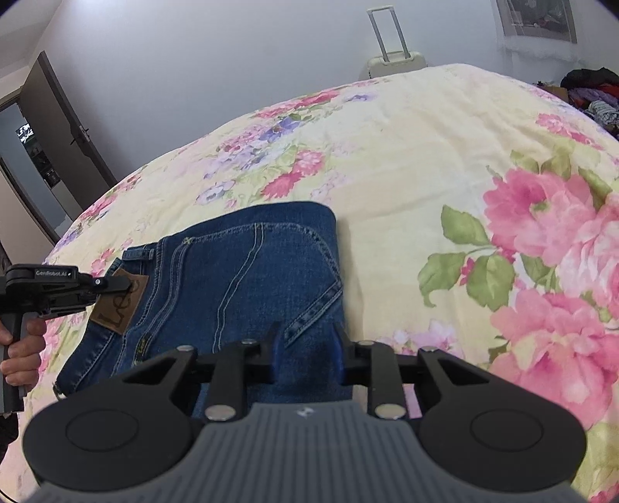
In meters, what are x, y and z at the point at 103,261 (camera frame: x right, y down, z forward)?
(-0.422, 0.003, 0.493)

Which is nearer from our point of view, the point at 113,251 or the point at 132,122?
the point at 113,251

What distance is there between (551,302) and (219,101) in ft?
7.14

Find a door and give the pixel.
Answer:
[58,131]

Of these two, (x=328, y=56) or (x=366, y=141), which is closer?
(x=366, y=141)

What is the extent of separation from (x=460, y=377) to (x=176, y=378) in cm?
8.1

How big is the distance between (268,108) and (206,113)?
1331 millimetres

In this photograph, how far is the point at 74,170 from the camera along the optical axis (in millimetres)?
2011

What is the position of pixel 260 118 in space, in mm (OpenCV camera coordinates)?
(-136, -417, 772)

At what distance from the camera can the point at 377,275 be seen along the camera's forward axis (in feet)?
0.78

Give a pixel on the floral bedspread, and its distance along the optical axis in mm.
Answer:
(425, 163), 321 mm

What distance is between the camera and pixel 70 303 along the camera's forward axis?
255 mm

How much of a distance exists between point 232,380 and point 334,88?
2.984ft

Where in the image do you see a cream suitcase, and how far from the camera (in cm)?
(394, 58), 140.6 cm

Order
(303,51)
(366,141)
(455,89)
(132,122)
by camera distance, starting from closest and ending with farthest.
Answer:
(366,141) → (455,89) → (303,51) → (132,122)

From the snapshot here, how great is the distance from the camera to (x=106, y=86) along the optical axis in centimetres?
163.6

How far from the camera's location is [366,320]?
0.21m

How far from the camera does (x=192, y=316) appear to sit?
21.4 centimetres

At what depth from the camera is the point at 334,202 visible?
1.072ft

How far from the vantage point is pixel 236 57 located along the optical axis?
5.135 ft
